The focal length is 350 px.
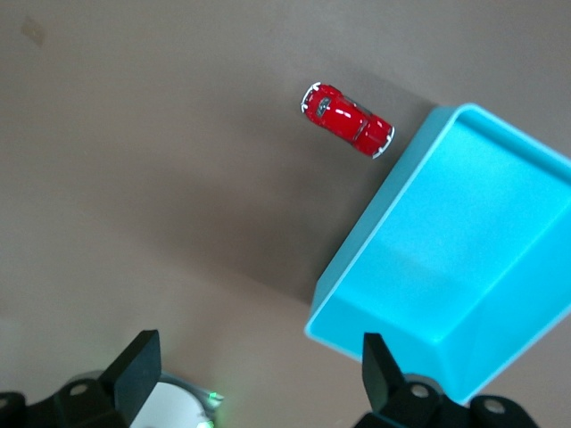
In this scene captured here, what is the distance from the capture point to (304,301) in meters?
0.54

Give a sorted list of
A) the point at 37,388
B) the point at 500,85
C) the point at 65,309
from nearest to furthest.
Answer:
the point at 500,85 < the point at 65,309 < the point at 37,388

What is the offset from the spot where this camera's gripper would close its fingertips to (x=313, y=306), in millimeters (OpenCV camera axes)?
(45, 59, 289)

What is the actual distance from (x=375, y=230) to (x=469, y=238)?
184mm

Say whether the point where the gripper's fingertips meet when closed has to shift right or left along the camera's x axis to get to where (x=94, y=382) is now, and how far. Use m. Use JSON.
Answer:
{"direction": "left", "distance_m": 0.051}

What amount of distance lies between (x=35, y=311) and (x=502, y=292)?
767 mm

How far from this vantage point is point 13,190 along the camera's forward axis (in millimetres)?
520

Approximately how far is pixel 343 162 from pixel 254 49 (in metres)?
0.17

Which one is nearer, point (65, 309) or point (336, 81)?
point (336, 81)

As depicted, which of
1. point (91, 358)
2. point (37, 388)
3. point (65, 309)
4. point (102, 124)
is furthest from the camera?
point (37, 388)

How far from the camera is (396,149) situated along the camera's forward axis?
17.10 inches

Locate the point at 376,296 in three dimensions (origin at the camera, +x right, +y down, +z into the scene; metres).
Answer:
(0.135, 0.123, 0.522)

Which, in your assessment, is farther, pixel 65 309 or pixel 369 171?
pixel 65 309

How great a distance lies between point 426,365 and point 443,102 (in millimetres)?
361

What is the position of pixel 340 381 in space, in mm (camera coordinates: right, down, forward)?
(92, 289, 599)

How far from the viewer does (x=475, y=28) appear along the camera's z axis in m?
0.37

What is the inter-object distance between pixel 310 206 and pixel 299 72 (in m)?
0.17

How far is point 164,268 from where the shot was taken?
0.55 m

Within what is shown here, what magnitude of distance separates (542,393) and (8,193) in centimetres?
90.7

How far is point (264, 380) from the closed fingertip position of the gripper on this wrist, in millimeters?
515

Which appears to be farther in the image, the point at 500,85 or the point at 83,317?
the point at 83,317

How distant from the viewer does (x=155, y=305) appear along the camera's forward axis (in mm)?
578

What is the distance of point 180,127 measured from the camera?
17.82 inches

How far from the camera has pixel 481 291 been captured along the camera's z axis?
0.50m

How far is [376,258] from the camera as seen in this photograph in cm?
49.7

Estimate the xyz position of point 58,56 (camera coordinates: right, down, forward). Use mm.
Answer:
(-291, -202, 434)

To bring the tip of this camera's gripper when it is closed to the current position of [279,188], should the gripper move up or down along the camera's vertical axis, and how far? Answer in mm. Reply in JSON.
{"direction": "up", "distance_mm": 96}
